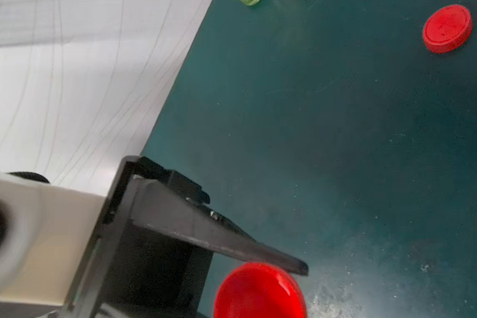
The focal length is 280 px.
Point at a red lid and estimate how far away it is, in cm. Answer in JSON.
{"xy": [449, 25], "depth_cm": 23.5}
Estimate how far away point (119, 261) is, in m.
0.128
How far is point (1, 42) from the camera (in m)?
0.431
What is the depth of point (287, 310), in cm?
9.3
